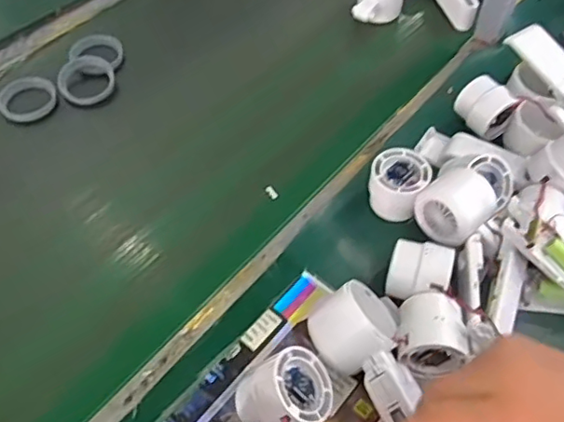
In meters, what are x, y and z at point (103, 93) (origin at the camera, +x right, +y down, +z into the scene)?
(-0.201, -0.133, 0.655)

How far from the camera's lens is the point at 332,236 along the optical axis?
540mm

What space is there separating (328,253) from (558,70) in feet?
1.00

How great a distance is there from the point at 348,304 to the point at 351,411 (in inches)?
3.49

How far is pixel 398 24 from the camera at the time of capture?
2.415 feet

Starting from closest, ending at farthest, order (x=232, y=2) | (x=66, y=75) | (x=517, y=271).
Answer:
(x=517, y=271) < (x=66, y=75) < (x=232, y=2)

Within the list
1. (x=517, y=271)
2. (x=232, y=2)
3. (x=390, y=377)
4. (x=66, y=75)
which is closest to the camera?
(x=390, y=377)

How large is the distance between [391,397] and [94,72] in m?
0.49

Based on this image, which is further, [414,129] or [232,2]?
[232,2]

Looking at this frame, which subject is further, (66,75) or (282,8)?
(282,8)

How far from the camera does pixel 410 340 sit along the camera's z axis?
1.407ft

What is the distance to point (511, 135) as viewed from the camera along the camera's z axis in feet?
1.85

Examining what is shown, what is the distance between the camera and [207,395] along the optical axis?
0.45m

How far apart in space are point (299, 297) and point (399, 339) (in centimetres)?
9.5

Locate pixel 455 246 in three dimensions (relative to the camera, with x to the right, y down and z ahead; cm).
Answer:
(14.9, 3.0, 48.3)

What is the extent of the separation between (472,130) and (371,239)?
0.545 feet

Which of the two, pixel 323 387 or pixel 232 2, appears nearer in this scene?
pixel 323 387

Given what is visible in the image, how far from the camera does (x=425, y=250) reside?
1.553ft

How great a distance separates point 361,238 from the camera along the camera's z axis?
53.8 centimetres

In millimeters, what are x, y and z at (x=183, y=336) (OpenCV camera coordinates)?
(-80, 103, 478)

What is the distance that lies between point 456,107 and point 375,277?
8.54 inches

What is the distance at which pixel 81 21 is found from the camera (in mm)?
723

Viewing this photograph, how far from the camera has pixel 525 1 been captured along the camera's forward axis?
2.559 feet
